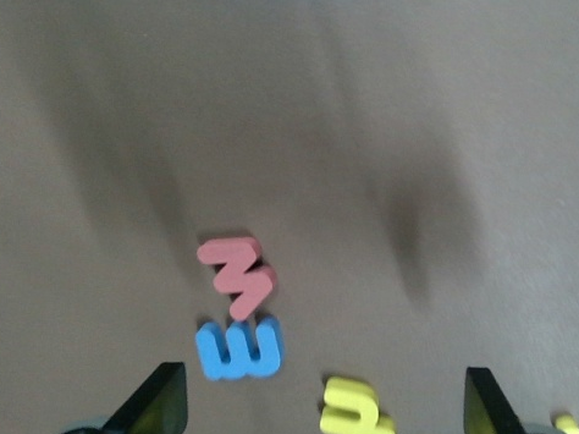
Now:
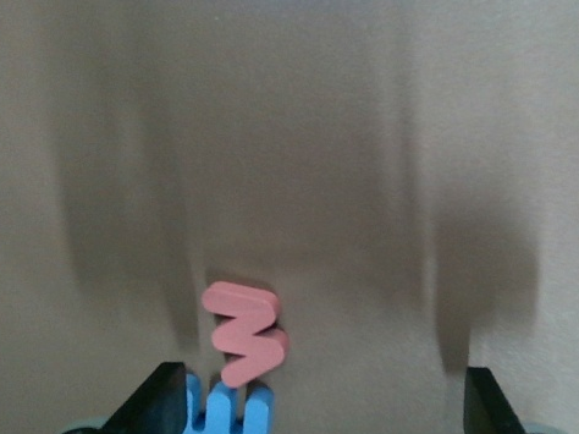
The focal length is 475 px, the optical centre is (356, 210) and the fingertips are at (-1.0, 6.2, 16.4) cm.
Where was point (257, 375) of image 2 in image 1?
[257, 305]
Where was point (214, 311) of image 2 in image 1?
[209, 262]
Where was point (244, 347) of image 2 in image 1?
[241, 285]
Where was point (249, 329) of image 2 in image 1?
[240, 269]
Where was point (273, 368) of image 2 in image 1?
[268, 295]
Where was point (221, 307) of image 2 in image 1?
[214, 258]
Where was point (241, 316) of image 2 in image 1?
[231, 260]
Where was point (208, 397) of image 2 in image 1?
[226, 334]
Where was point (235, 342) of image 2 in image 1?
[232, 283]
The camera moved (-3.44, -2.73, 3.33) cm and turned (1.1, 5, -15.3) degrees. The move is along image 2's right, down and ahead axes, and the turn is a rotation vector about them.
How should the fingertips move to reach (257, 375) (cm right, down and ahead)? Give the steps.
Match in image 1: (257, 305)
Lens distortion: small
Without the rotation = (257, 305) rotated by (-1.1, -5, 15.3) degrees = (189, 281)
Shift in y = 281 - 375 = -94 px
Pixels from centre = 281 - 210 = 71 px
Depth = (focal length * move down - pixels from centre * move ahead) / shift = (475 * (-2.73) - 71 * 3.33) / (-94) = (-1296.75 - 236.43) / (-94) = -1533.18 / (-94) = 16.3 cm
Right of the camera = (x - centre x) * depth / focal length = (257 - 356) * 16.3 / 475 = -3.4 cm
Down from the camera = (y - centre y) * depth / focal length = (375 - 210) * 16.3 / 475 = 5.7 cm
Offset = (right, down, depth) - fingertips = (-3.4, 5.7, 16.3) - (-1.0, 6.2, 16.4) = (-2.4, -0.5, -0.1) cm
Between the fingers? maybe
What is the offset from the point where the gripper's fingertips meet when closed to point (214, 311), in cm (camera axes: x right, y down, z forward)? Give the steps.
Match in image 1: (209, 262)
Lens distortion: small
Without the rotation = (209, 262) rotated by (-1.1, -5, 15.3) degrees = (152, 225)
Shift in y = 225 - 311 = -86 px
Pixels from centre = 225 - 210 = 15 px
Depth = (focal length * move down - pixels from centre * move ahead) / shift = (475 * (-2.73) - 15 * 3.33) / (-86) = (-1296.75 - 49.95) / (-86) = -1346.7 / (-86) = 15.7 cm
Right of the camera = (x - centre x) * depth / focal length = (214 - 356) * 15.7 / 475 = -4.7 cm
Down from the camera = (y - centre y) * depth / focal length = (311 - 210) * 15.7 / 475 = 3.3 cm
Offset = (right, down, depth) - fingertips = (-4.7, 3.3, 15.7) - (-1.0, 6.2, 16.4) = (-3.7, -2.9, -0.7) cm
Between the fingers? no
